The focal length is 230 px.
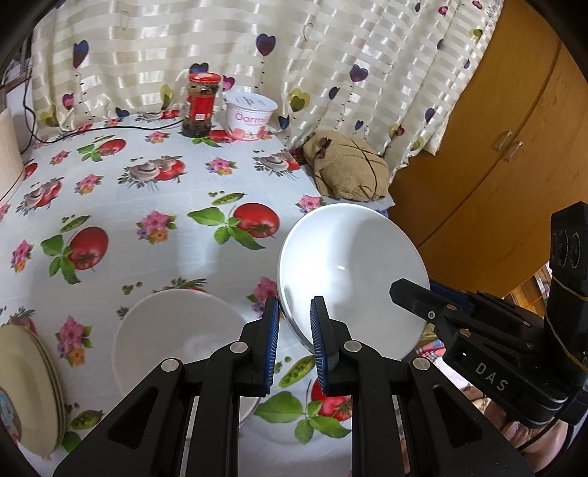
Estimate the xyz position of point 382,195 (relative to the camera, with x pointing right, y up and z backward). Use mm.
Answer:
(272, 155, -632)

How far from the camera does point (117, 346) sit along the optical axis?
110 mm

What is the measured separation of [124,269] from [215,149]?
11.38 inches

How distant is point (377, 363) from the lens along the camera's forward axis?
67 millimetres

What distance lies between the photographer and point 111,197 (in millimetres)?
252

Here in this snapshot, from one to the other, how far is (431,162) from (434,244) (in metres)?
0.344

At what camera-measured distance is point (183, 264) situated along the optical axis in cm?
24.2

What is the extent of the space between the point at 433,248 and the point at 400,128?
0.514m

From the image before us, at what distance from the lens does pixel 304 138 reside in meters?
0.677

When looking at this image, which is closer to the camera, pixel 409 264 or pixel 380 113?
pixel 409 264

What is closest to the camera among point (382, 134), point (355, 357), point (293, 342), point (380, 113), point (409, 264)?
point (355, 357)

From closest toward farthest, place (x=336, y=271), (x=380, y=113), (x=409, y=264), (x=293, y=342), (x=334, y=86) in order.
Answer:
1. (x=409, y=264)
2. (x=336, y=271)
3. (x=293, y=342)
4. (x=334, y=86)
5. (x=380, y=113)

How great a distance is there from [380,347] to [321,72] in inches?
25.29

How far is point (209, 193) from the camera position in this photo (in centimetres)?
32.0

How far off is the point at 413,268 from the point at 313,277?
0.259 ft

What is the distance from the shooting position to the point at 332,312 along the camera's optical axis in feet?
0.560

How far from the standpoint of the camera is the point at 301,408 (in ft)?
0.618

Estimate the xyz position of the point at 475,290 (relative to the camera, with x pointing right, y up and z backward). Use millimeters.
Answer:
(740, -178, -682)

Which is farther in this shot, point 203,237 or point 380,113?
point 380,113

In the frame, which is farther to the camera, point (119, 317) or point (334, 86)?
point (334, 86)

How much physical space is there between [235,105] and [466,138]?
0.803 meters

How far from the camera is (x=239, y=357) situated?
7.3cm

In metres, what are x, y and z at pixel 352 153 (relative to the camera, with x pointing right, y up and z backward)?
(0.181, 0.277, -0.621)
